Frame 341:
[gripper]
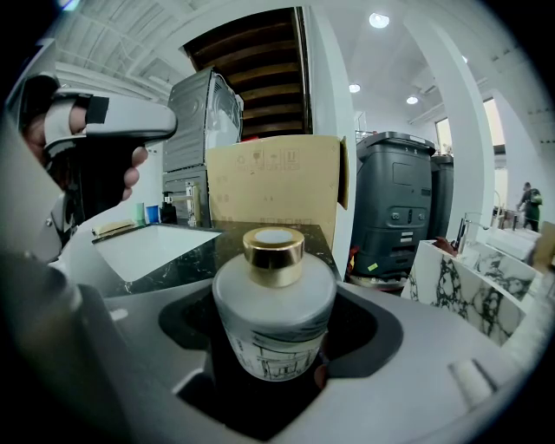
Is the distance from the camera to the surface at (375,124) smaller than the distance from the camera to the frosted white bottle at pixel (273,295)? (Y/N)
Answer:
N
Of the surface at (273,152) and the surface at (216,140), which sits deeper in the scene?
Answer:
surface at (216,140)
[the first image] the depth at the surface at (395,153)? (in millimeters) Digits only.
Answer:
571
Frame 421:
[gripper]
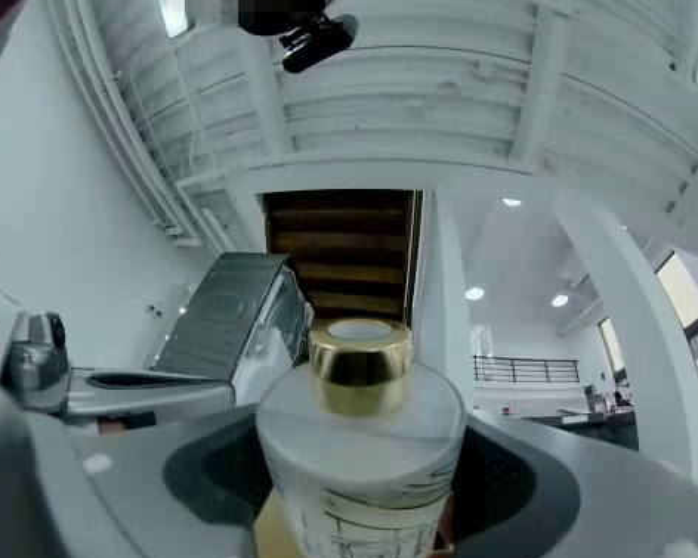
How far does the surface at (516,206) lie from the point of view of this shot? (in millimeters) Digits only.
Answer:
3374
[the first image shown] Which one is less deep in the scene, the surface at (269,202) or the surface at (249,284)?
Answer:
surface at (249,284)
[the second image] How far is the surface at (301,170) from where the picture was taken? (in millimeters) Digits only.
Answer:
1512
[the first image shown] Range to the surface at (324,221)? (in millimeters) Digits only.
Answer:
461
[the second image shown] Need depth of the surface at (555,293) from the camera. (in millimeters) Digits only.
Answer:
4460
